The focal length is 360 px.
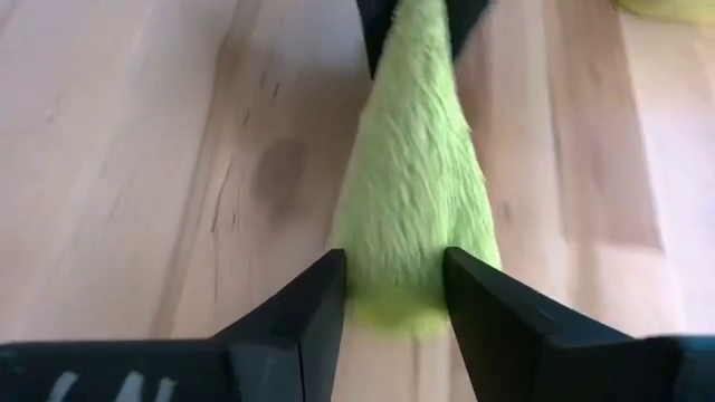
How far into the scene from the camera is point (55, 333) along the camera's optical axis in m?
0.101

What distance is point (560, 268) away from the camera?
0.425ft

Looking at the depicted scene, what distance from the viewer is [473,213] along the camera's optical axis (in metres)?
0.107

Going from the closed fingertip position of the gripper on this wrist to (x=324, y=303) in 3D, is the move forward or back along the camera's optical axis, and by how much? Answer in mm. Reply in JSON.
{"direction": "back", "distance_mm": 35}

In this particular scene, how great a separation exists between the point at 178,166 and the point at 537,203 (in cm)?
13.0

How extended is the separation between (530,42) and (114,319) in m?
0.192

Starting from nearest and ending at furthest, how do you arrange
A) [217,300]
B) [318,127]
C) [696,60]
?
[217,300]
[318,127]
[696,60]

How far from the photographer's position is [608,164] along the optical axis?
0.483 feet

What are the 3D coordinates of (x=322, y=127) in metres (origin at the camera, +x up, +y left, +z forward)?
(0.028, 0.014, 0.134)

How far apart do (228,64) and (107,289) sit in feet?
0.289

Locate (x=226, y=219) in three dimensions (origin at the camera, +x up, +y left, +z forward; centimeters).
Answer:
(-0.5, 4.4, 11.9)

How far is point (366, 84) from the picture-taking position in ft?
0.470

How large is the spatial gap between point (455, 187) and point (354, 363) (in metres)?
0.061

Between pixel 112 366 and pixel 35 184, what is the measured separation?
113 mm

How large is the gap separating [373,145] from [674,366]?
8.6 cm

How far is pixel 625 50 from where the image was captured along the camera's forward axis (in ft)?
0.558

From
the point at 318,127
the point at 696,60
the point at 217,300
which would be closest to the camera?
the point at 217,300

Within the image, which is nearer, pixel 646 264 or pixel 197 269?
pixel 197 269

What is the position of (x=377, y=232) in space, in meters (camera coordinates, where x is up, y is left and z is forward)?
(-0.008, -0.005, 0.102)

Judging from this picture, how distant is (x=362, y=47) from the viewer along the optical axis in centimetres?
14.9

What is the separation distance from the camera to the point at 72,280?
0.106 m

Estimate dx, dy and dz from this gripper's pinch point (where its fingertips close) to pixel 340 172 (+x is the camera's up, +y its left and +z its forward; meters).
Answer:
(0.029, 0.017, 0.020)

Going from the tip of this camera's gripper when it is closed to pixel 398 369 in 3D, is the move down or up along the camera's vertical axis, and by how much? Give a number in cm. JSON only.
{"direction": "down", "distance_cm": 3.3}

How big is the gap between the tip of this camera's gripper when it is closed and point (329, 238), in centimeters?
2.2

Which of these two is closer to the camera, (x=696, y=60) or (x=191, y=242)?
(x=191, y=242)

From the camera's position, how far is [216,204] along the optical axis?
12.0 centimetres

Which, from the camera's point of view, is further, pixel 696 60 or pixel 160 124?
pixel 696 60
